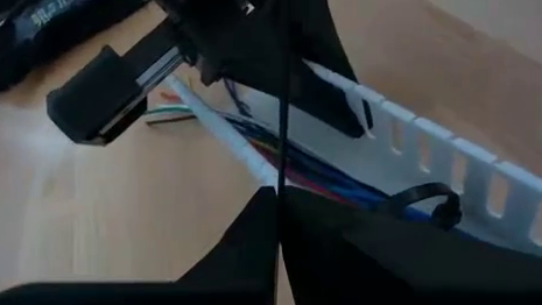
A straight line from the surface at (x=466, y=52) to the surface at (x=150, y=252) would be 7.2 inches long.
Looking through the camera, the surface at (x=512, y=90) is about 6.5 inches away.
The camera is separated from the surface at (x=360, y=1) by 9.3 inches.
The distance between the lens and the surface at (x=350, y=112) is 6.8 inches.
